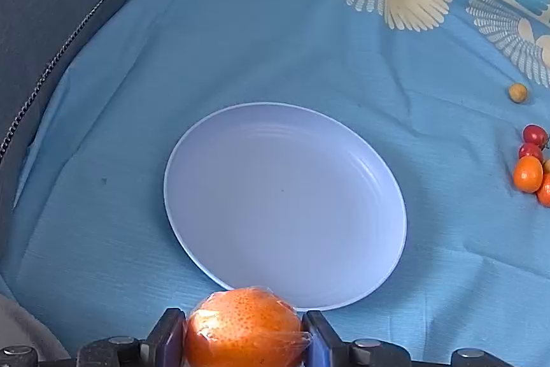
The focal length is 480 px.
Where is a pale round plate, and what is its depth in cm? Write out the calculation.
Position in the image: (279, 198)
Opposite edges: (166, 167), (404, 241)
Span in pixels = √((404 - 166)² + (241 - 167)²) = 249 px
Real span ≈ 19.8 cm
Distance = focal length × real span / span in pixels = 480 × 19.8 / 249 = 38.2 cm
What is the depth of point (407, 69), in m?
0.531
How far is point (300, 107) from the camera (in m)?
0.424
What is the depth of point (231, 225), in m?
0.367
